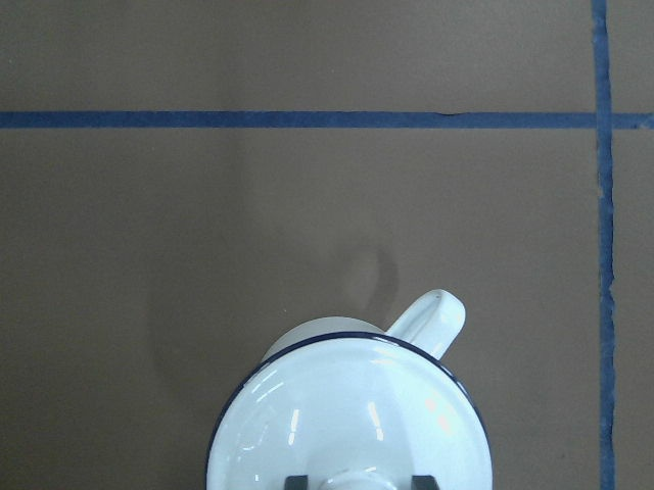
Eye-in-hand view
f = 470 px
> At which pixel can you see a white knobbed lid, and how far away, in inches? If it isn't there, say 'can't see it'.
347,408, 6.7 inches
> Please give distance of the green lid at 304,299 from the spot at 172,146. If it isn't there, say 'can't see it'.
can't see it
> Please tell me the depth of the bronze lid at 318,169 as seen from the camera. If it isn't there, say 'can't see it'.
can't see it
